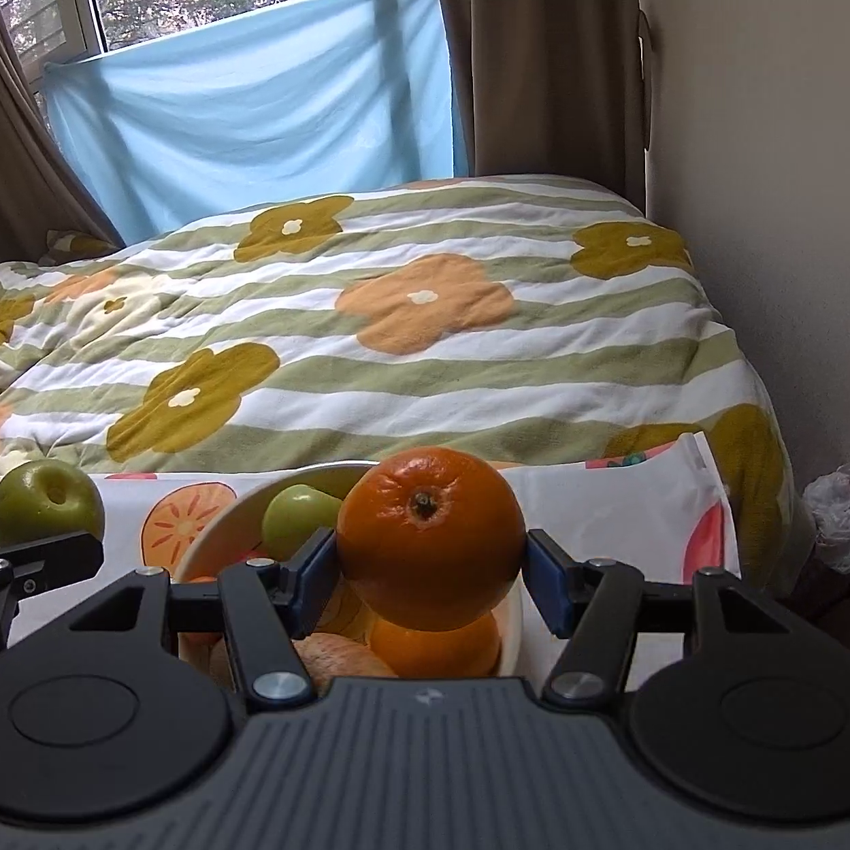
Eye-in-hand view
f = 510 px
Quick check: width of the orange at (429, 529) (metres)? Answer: Approximately 0.048 metres
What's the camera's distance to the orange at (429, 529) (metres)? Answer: Approximately 0.120 metres
